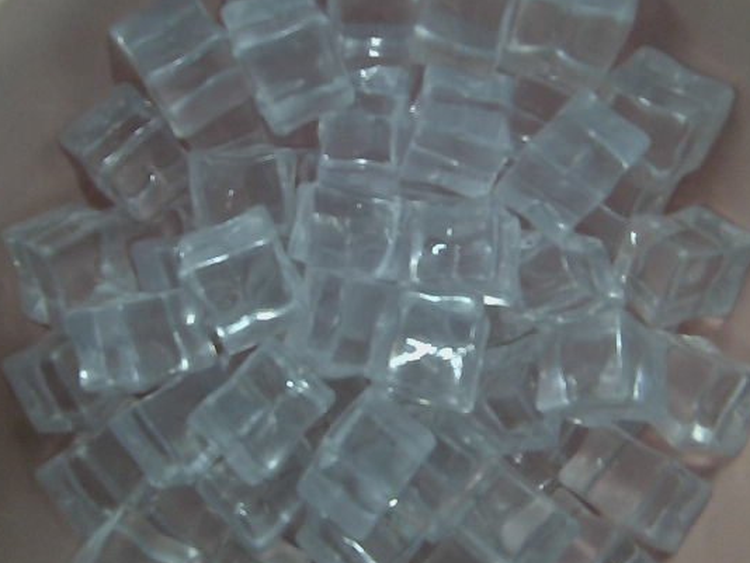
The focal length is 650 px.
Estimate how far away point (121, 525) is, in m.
0.146
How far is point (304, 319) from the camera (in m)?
0.158
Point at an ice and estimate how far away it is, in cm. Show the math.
Position in the image: (281, 32)
Edges: (246, 71), (333, 34)
Apparent size = √((333 - 246)² + (71 - 34)²) = 95 px
True size ≈ 2.4 cm
Distance = focal length × true size / apparent size = 650 × 2.4 / 95 = 16.4 cm
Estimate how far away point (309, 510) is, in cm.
15.1
